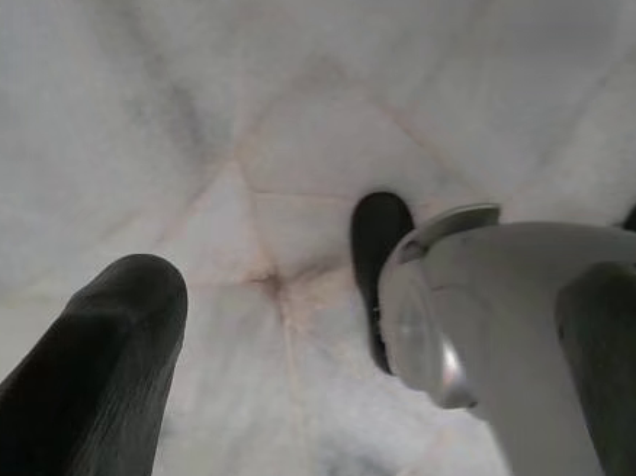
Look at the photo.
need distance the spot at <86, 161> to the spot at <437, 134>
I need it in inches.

14.0 inches.

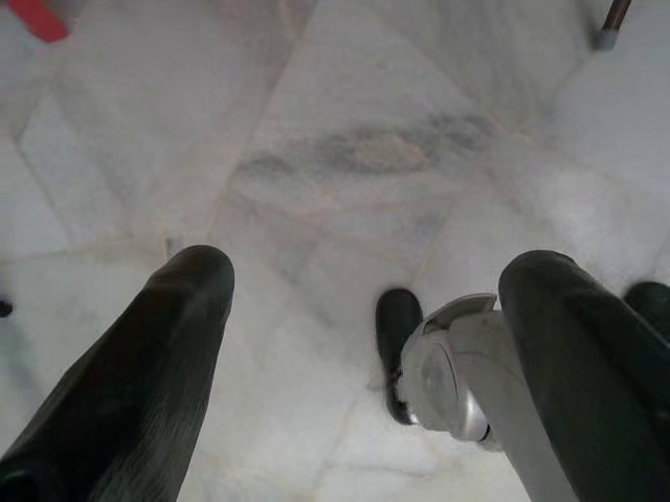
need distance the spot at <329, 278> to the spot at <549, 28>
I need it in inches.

18.8 inches.

